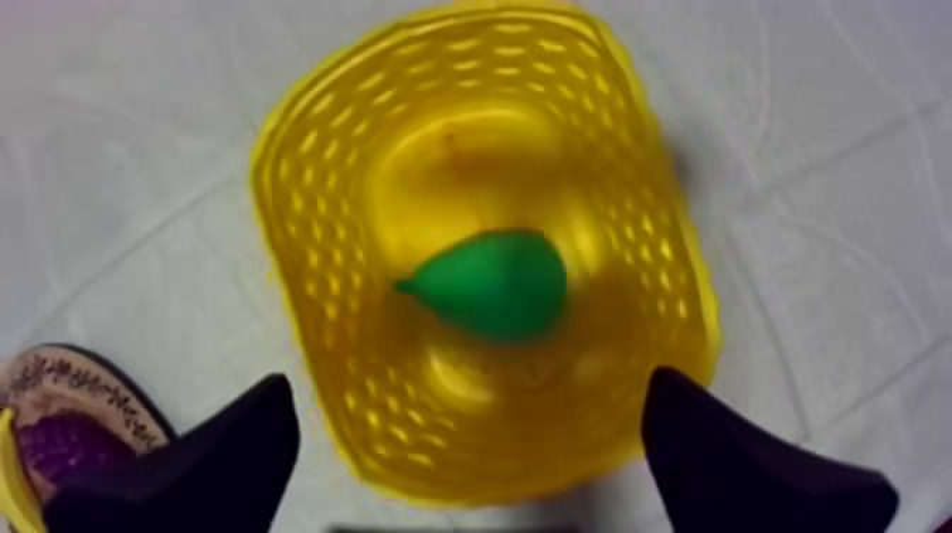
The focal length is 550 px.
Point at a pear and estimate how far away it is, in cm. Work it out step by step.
Position in the image: (490, 284)
Endpoints: (395, 286), (567, 286)
Apparent span = 567 - 395 = 172 px
Physical span ≈ 9.1 cm
Distance from the camera = focal length * physical span / apparent span = 550 * 9.1 / 172 = 29.1 cm
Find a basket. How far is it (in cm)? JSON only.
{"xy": [468, 128], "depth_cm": 32.0}
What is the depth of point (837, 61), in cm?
30.2
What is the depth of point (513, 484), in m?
0.230
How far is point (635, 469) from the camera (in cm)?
31.6
